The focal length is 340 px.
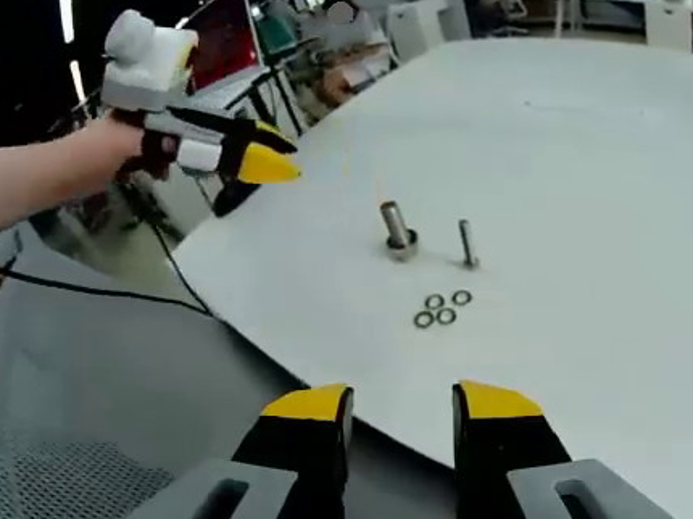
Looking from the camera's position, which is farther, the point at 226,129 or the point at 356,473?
the point at 226,129

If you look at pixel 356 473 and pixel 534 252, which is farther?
pixel 534 252

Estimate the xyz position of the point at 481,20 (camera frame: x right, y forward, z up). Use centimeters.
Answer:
(157.3, 318.6, 293.3)

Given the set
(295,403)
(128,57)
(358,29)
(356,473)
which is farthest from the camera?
(358,29)

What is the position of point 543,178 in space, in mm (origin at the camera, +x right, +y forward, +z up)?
(250, 374, 102)

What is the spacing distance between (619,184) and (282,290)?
1.449 ft

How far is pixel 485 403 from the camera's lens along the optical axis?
8.5 cm

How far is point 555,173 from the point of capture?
371 mm

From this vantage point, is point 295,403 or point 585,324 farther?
point 585,324

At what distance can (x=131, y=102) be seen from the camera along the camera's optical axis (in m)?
0.20

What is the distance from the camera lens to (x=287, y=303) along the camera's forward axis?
0.40 meters

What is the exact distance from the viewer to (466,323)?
0.29 meters

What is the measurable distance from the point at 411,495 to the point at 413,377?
10.2 centimetres

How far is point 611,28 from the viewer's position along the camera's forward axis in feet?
8.88

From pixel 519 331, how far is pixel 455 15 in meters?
4.11

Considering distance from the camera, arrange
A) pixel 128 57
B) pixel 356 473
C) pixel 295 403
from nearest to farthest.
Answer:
pixel 295 403 → pixel 128 57 → pixel 356 473

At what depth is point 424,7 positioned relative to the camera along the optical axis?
9.214 ft

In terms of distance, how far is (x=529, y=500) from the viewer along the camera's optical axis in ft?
0.15

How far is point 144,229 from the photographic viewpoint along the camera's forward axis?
305.2 centimetres

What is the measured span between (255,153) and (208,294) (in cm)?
29.1

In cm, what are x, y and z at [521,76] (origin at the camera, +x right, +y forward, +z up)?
(39.1, 62.3, 41.8)

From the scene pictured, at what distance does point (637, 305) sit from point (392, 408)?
0.23 metres

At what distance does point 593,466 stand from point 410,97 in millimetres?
803
